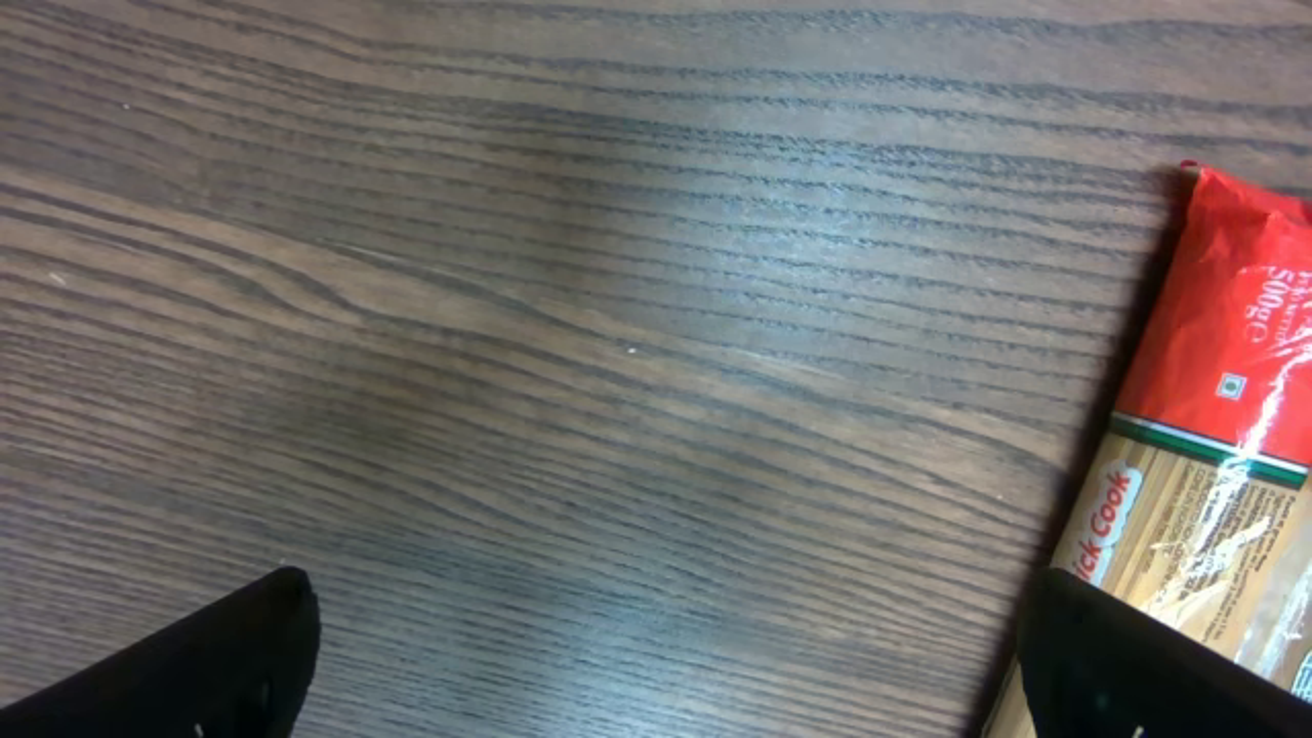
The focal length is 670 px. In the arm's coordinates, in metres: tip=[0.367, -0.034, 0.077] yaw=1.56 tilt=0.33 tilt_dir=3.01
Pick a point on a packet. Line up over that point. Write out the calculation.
Packet: at (1185, 536)
Going straight down, the gripper lands at: (642, 457)
Offset right in the image ≈ 0.128 m
Offset up in the image ≈ -0.012 m
Image right, in the arm's axes = (cos(yaw), sin(yaw)) = (cos(1.56), sin(1.56)) = (0.011, 1.000)
Image up, in the arm's axes = (-sin(yaw), cos(yaw)) = (-1.000, 0.011)
Move = offset right * image right + offset up * image up = 0.128 * (0.011, 1.000) + (-0.012) * (-1.000, 0.011) = (0.013, 0.128) m
Goal = tip + move = (0.367, -0.034) + (0.013, 0.128) = (0.380, 0.094) m
Length of the move = sqrt(0.013^2 + 0.128^2) = 0.129 m
Lined up to begin with (within 0.02 m)? 0.129 >= 0.02, so no
